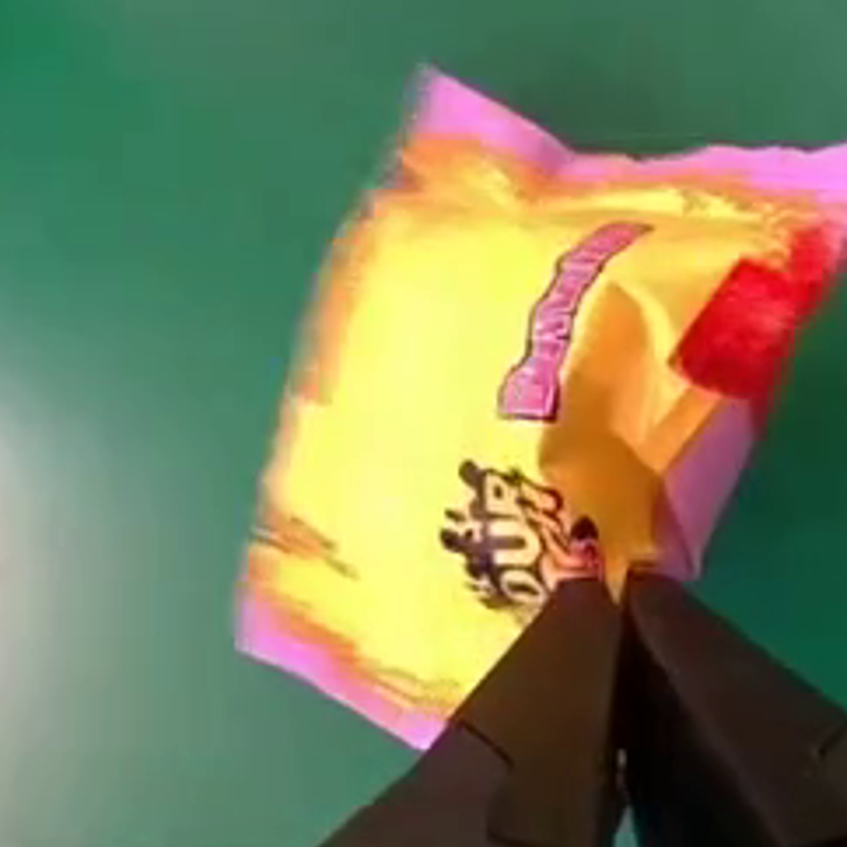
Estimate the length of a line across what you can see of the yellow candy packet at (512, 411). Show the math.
Real span ~ 7.0 cm
Edge pixels: (360, 708), (640, 163)
Apparent span = sqrt((640 - 360)**2 + (708 - 163)**2) = 613 px
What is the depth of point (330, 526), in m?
0.134
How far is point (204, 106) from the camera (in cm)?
17.9
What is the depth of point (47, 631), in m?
0.180
